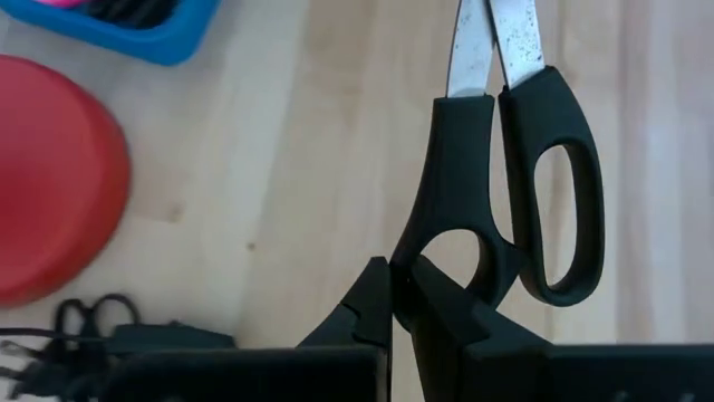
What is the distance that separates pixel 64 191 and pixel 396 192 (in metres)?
0.19

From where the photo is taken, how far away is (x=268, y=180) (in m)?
0.23

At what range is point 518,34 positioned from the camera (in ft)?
0.32

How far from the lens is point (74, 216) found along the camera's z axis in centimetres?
19.5

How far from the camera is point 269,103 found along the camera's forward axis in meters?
0.25

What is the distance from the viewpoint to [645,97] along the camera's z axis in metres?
0.28

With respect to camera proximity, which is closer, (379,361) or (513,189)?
(379,361)

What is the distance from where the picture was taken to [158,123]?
23.6 centimetres

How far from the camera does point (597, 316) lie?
0.23m

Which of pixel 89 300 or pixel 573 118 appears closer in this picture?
pixel 573 118

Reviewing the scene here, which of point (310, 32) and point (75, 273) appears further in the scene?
point (310, 32)

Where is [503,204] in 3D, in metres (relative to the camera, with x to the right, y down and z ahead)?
(0.098, 0.000, 0.246)

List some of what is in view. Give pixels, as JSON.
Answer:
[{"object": "scissors", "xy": [503, 168]}]

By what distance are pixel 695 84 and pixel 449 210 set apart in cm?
31.4

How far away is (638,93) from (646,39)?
0.166 feet

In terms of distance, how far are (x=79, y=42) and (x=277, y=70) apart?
0.439 feet

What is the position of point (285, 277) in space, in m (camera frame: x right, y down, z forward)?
(-0.046, 0.045, 0.223)

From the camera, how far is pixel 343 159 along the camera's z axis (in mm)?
243
